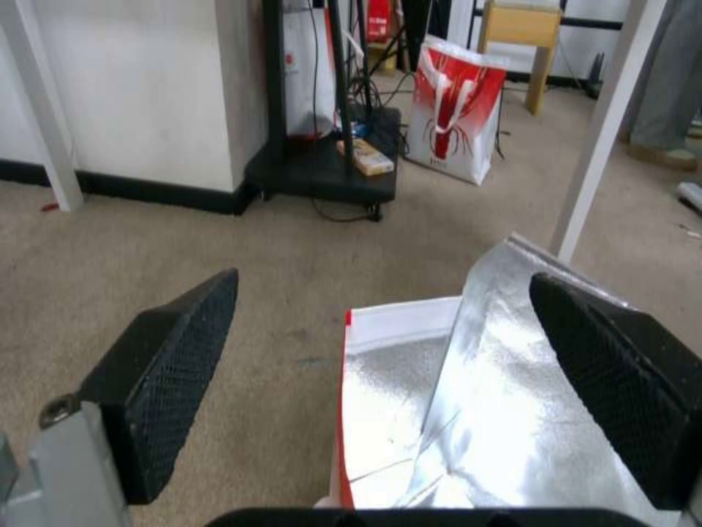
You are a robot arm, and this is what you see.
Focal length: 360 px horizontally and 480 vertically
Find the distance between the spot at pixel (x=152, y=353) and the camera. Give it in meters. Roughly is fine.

Approximately 0.07 m

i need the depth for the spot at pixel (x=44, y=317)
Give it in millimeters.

Approximately 655 mm

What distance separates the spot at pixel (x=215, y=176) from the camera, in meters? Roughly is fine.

Approximately 0.92 m

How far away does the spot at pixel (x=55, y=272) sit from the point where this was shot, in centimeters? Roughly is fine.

Approximately 75 cm

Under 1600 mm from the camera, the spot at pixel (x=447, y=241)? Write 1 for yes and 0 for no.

1

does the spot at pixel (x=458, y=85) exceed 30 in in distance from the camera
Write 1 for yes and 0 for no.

1

